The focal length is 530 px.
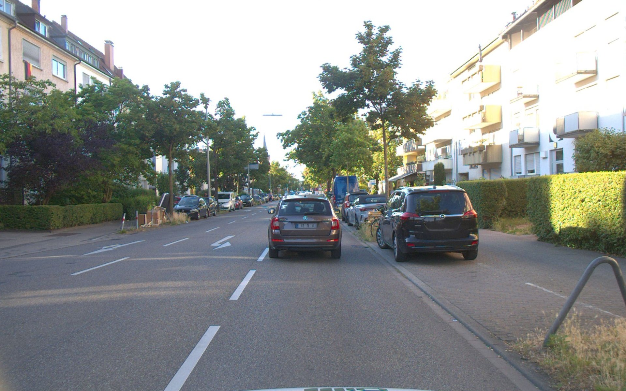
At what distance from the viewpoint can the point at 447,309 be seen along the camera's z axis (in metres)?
7.03

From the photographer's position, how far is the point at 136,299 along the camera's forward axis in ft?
24.4

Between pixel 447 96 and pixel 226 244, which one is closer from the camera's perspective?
pixel 226 244

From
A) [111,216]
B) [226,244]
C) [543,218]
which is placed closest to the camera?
[543,218]

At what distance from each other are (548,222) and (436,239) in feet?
15.9

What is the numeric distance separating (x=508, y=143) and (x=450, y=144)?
1420 centimetres

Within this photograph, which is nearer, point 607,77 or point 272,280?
point 272,280

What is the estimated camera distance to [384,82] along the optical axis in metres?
17.5

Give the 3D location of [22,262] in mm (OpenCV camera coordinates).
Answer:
(-7565, 1708, 13496)

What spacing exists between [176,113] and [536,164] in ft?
73.4

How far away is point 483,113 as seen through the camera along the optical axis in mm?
38352

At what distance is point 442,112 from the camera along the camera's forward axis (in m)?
52.1

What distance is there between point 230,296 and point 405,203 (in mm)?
5201

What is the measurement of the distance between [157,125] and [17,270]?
747 inches

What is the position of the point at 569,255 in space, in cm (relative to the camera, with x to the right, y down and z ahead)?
(557, 134, 1166)

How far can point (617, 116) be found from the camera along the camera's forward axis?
24250 millimetres

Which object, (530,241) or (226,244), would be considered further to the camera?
(226,244)

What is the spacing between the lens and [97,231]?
24339 mm

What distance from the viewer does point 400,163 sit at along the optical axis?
74.6 m

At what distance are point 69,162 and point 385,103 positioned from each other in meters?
14.0

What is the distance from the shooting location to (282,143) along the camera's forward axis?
50.8 m

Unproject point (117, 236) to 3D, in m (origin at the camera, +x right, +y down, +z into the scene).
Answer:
(-8.48, 1.79, 22.30)

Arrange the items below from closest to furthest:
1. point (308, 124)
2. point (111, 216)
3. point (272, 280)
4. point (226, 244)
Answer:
point (272, 280) → point (226, 244) → point (111, 216) → point (308, 124)
